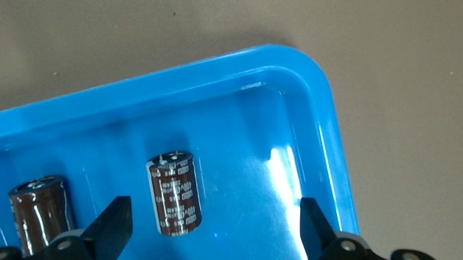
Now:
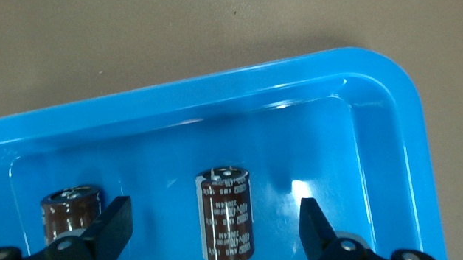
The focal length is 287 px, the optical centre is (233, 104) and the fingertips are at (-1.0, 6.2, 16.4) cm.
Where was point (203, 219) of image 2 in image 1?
[154, 198]
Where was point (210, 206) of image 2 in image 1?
[159, 186]
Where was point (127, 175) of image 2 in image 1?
[88, 164]
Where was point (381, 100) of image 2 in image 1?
[302, 90]
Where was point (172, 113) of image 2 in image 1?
[125, 107]
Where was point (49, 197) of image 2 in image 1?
[15, 188]
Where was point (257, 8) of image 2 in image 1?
[194, 8]
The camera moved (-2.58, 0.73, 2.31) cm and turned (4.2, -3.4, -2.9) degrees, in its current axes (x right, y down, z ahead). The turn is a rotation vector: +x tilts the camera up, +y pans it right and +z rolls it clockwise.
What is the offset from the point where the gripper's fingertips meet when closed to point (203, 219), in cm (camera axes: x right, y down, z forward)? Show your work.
Same point in image 1: (154, 198)
Lens distortion: small
With the camera's turn undone = (154, 198) rotated by (-4.2, 3.4, 2.9) degrees = (165, 216)
Shift in x = 165 - 203 = -38 px
Pixels from centre = 165 - 233 = -68 px
Depth = (focal length × move right - pixels from centre × move ahead) / shift = (287 × (-2.58) - (-68) × 2.31) / (-38) = (-740.46 - (-157.08)) / (-38) = -583.38 / (-38) = 15.4 cm
Right of the camera = (x - centre x) × depth / focal length = (203 - 233) × 15.4 / 287 = -1.6 cm
Down from the camera = (y - centre y) × depth / focal length = (219 - 104) × 15.4 / 287 = 6.2 cm
Offset = (right, down, depth) - fingertips = (-1.6, 6.2, 15.4) - (-1.0, 6.2, 16.4) = (-0.6, 0.0, -1.0) cm
If I closed now, would that point be between the fingertips? yes
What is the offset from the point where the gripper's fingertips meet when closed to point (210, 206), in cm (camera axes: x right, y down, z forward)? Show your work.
Same point in image 1: (159, 186)
Lens distortion: small
With the camera's turn undone = (159, 186) rotated by (-4.2, 3.4, 2.9) degrees = (171, 204)
Shift in x = 171 - 210 = -39 px
Pixels from centre = 171 - 233 = -62 px
Depth = (focal length × move right - pixels from centre × move ahead) / shift = (287 × (-2.58) - (-62) × 2.31) / (-39) = (-740.46 - (-143.22)) / (-39) = -597.24 / (-39) = 15.3 cm
Right of the camera = (x - centre x) × depth / focal length = (210 - 233) × 15.3 / 287 = -1.2 cm
Down from the camera = (y - centre y) × depth / focal length = (206 - 104) × 15.3 / 287 = 5.4 cm
Offset = (right, down, depth) - fingertips = (-1.2, 5.4, 15.3) - (-1.0, 6.2, 16.4) = (-0.2, -0.8, -1.1) cm
If I closed now, would that point be between the fingertips? yes
